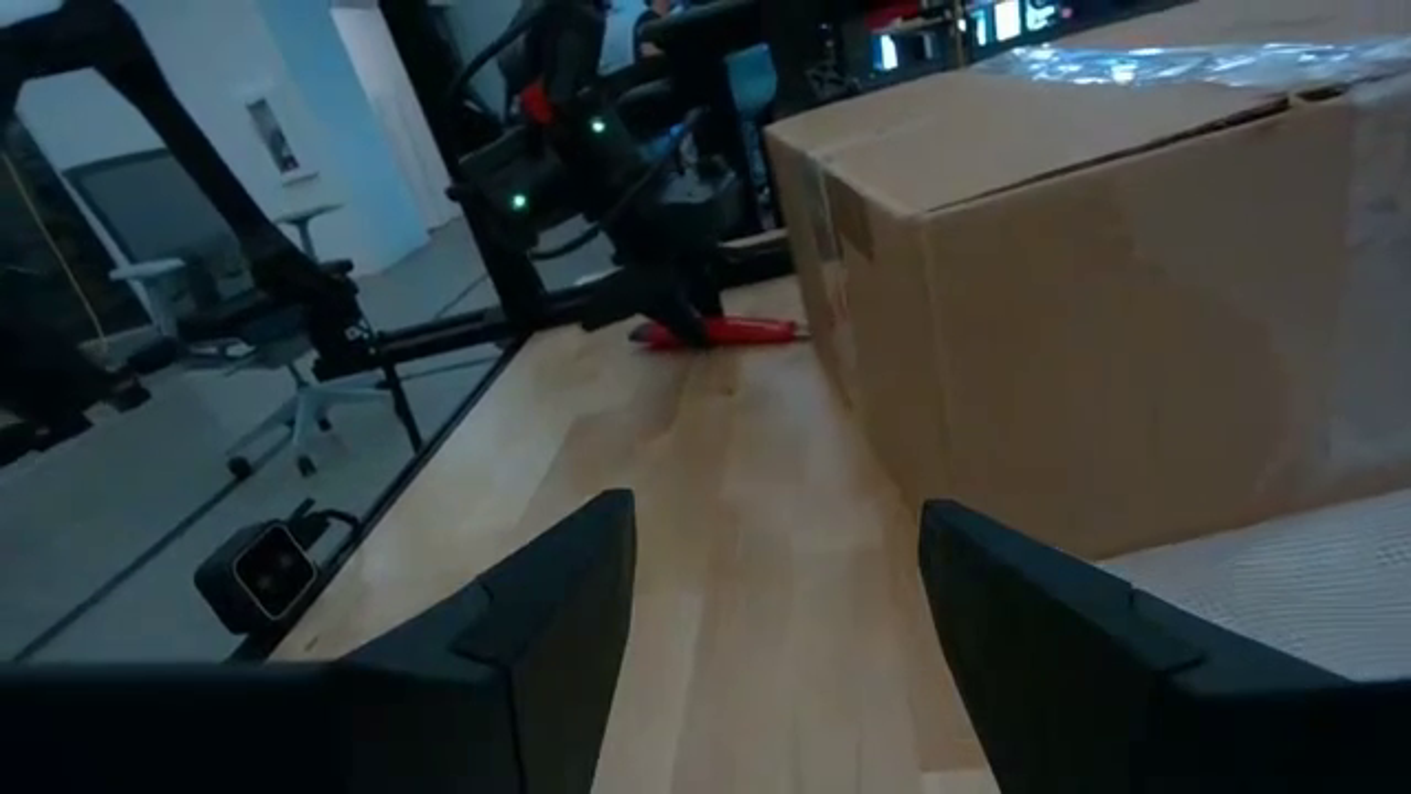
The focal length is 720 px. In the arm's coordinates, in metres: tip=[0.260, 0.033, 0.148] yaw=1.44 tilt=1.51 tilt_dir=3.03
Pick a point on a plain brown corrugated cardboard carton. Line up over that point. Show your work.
Plain brown corrugated cardboard carton: at (1105, 256)
Where the gripper would land: below the image
Gap right in the image ≈ 0.113 m
Gap up in the image ≈ 0.135 m
Image right, in the arm's axes = (cos(yaw), sin(yaw)) = (cos(1.44), sin(1.44)) = (0.130, 0.991)
Image up, in the arm's axes = (-sin(yaw), cos(yaw)) = (-0.991, 0.130)
Move = gap right × image right + gap up × image up = 0.113 × (0.130, 0.991) + 0.135 × (-0.991, 0.130) = (-0.119, 0.130) m
Goal = tip + move = (0.260, 0.033) + (-0.119, 0.130) = (0.141, 0.163) m
Distance to move = √((-0.119)² + 0.130²) = 0.176 m
Lined up before moving (within 0.02 m)? 0.176 ≥ 0.02, so no
